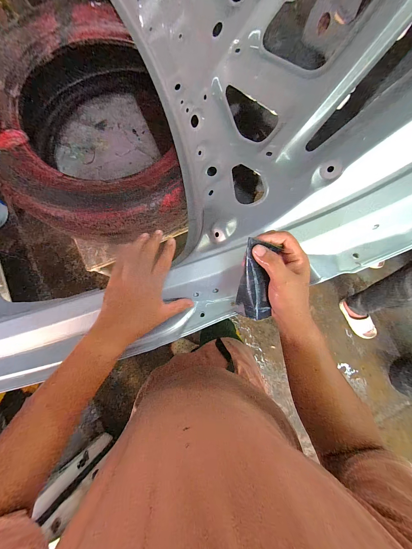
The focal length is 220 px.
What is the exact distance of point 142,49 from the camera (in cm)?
58.2

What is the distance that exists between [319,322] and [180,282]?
1446 millimetres

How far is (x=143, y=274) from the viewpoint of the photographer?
33.7cm

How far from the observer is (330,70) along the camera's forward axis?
33.4 cm

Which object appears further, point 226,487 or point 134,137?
point 134,137

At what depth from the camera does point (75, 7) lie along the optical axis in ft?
1.97

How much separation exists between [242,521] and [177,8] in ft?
2.92

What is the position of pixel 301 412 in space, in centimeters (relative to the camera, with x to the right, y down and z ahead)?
(15.7, 22.8, 36.5)

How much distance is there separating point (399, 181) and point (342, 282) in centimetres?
143.3

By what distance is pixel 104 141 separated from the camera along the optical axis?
78.0cm

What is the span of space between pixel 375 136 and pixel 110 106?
0.88 meters

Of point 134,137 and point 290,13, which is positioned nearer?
point 290,13

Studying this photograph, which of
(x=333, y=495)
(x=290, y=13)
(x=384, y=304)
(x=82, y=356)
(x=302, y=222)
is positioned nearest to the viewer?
(x=333, y=495)

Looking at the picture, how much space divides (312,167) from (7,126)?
728 millimetres

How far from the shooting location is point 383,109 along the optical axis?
0.29 metres

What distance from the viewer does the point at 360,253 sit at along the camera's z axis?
34.3cm

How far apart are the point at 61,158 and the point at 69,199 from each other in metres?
0.37

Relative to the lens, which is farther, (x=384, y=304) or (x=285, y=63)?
(x=384, y=304)

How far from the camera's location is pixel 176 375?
0.45 meters

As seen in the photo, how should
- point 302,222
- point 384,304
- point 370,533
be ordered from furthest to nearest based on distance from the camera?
point 384,304 → point 302,222 → point 370,533

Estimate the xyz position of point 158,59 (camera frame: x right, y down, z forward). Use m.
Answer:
(-0.122, -0.549, 0.562)

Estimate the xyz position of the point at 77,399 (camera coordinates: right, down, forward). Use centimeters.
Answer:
(-16.9, 16.5, 28.9)

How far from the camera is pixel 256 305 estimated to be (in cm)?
30.3
